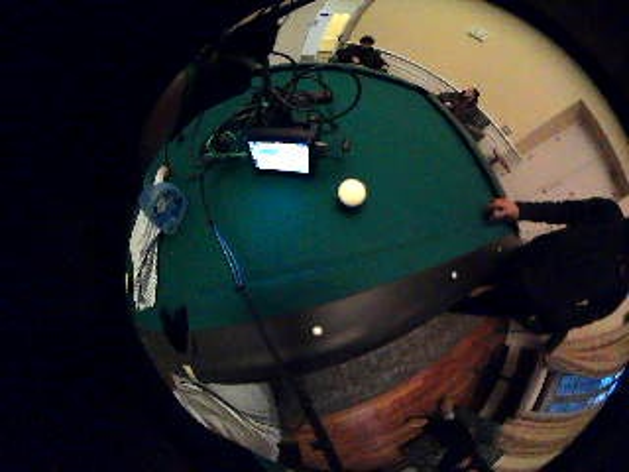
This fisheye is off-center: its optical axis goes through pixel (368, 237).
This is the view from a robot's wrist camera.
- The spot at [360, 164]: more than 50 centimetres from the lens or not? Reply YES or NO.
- NO.
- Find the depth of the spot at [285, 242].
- 24.7 centimetres.
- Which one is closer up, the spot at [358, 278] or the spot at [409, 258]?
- The spot at [358, 278].
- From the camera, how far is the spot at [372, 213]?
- 31.8 centimetres.
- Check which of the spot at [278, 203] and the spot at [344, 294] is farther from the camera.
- The spot at [278, 203].
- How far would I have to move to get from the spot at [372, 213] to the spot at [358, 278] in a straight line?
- 13.8 centimetres.
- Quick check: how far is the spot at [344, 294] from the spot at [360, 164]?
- 28.2 centimetres.
